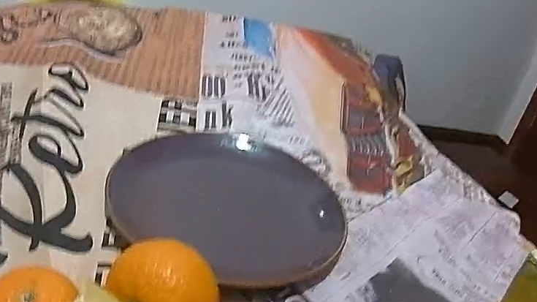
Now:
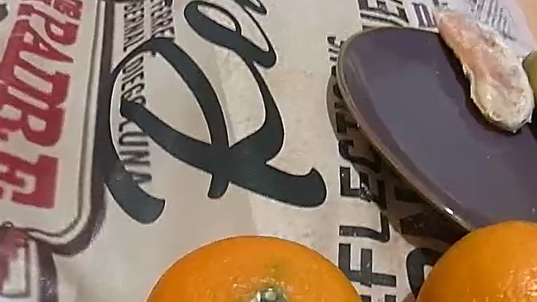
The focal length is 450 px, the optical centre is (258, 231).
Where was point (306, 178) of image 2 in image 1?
[82, 239]
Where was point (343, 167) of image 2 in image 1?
[106, 232]
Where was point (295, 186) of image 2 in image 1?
[75, 243]
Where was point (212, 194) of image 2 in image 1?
[30, 249]
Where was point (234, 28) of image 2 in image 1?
[56, 151]
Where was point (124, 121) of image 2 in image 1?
out of view
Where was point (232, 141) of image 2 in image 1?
[44, 221]
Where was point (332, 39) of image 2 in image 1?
[126, 149]
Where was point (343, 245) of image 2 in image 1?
[99, 273]
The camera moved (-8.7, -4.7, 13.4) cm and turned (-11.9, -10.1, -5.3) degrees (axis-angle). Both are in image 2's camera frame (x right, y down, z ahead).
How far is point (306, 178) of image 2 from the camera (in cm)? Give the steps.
Same point in image 1: (82, 239)
Lens distortion: too large to triangulate
Depth ≈ 18.2 cm
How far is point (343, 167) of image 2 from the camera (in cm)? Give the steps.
Same point in image 1: (106, 232)
Lens distortion: too large to triangulate
Depth ≈ 19.1 cm
